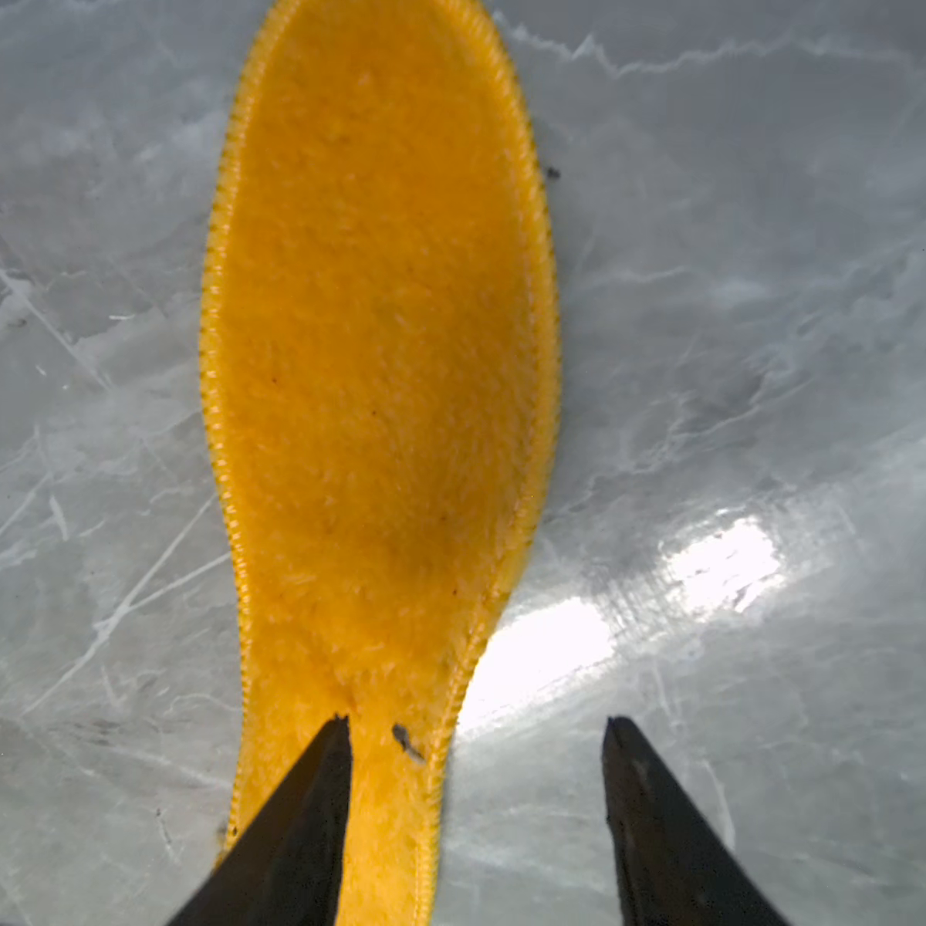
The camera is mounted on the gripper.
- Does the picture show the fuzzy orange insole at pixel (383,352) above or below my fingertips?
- above
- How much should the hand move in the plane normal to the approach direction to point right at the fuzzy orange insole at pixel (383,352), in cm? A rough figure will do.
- 2cm left, then 6cm up
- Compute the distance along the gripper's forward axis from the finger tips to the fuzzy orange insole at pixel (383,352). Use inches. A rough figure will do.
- 2in
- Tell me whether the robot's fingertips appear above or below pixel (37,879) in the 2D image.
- above
